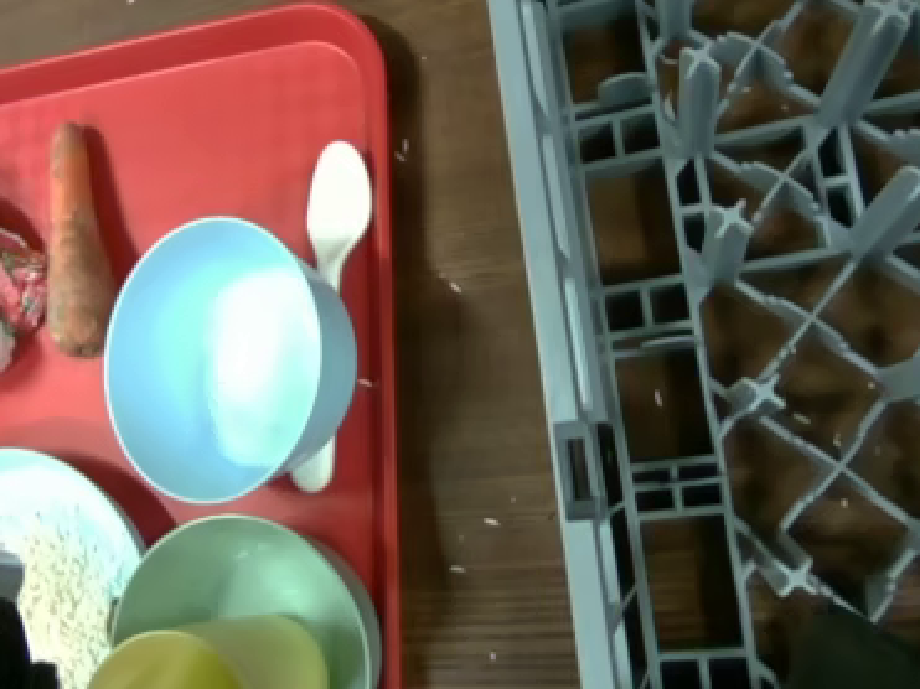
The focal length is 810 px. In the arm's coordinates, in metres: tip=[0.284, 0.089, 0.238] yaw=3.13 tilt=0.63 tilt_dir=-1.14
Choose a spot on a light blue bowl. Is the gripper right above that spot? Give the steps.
Light blue bowl: at (231, 338)
Spot straight below the gripper: (563, 530)
Gap right in the picture ≈ -0.164 m
Gap up in the picture ≈ 0.075 m
Picture right, in the arm's axes = (cos(yaw), sin(yaw)) = (cos(3.13), sin(3.13)) = (-1.000, 0.012)
Picture up, in the arm's axes = (-sin(yaw), cos(yaw)) = (-0.012, -1.000)
Move = gap right · picture right + gap up · picture up = -0.164 · (-1.000, 0.012) + 0.075 · (-0.012, -1.000) = (0.163, -0.077) m
Target = tip + move = (0.284, 0.089) + (0.163, -0.077) = (0.447, 0.012) m
Length of the move = √(0.163² + (-0.077)²) = 0.180 m
Lined up (within 0.02 m)? 0.180 ≥ 0.02, so no
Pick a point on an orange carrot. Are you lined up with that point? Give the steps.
Orange carrot: at (78, 258)
Spot straight below the gripper: (563, 530)
Gap right in the picture ≈ -0.241 m
Gap up in the picture ≈ 0.114 m
Picture right, in the arm's axes = (cos(yaw), sin(yaw)) = (cos(3.13), sin(3.13)) = (-1.000, 0.012)
Picture up, in the arm's axes = (-sin(yaw), cos(yaw)) = (-0.012, -1.000)
Move = gap right · picture right + gap up · picture up = -0.241 · (-1.000, 0.012) + 0.114 · (-0.012, -1.000) = (0.240, -0.117) m
Target = tip + move = (0.284, 0.089) + (0.240, -0.117) = (0.524, -0.028) m
Length of the move = √(0.240² + (-0.117)²) = 0.267 m
Lined up (within 0.02 m)? 0.267 ≥ 0.02, so no
